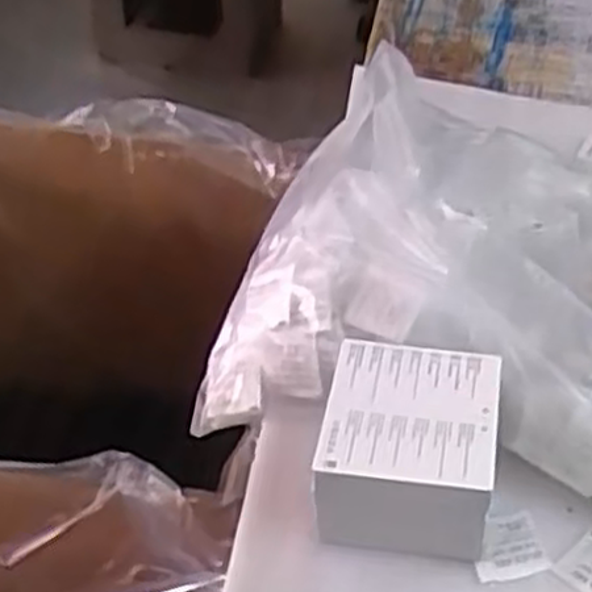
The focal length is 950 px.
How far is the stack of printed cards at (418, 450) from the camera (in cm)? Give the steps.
Edge pixels: (419, 347), (393, 551)
True size ≈ 11.2 cm
Apparent size = √((419 − 393)² + (551 − 347)²) = 206 px
Depth = focal length × true size ÷ apparent size = 950 × 11.2 ÷ 206 = 51.7 cm
